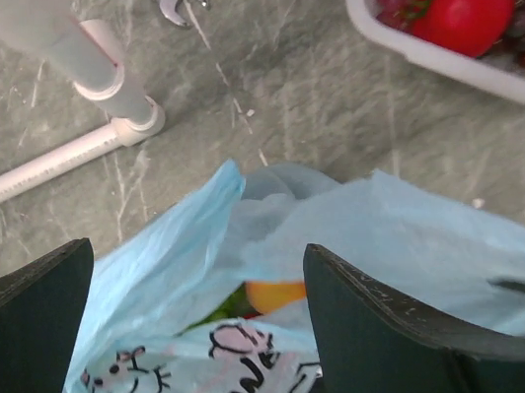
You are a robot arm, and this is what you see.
Prompt: Can you confirm whether the gripper is to the right of the orange fruit at pixel (x=273, y=294)?
A. Yes B. No
Response: B

Prompt: As pictured, are the gripper fingers to the left or the right of the green fruit at pixel (x=232, y=306)?
A. right B. left
Response: B

